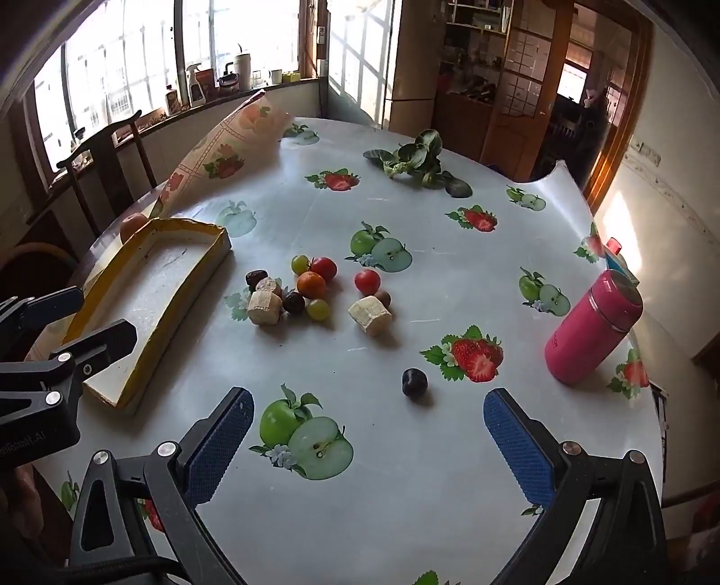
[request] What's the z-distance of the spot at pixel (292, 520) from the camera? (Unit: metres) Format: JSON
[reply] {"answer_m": 0.175}
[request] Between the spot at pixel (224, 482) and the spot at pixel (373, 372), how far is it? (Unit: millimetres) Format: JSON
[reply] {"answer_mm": 185}
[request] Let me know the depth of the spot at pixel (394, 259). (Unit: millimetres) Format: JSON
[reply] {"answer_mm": 379}
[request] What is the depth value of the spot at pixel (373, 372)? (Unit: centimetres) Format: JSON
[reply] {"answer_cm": 27.5}
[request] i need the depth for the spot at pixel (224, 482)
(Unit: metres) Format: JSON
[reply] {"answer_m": 0.188}
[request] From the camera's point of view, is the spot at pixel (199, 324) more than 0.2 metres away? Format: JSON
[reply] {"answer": true}
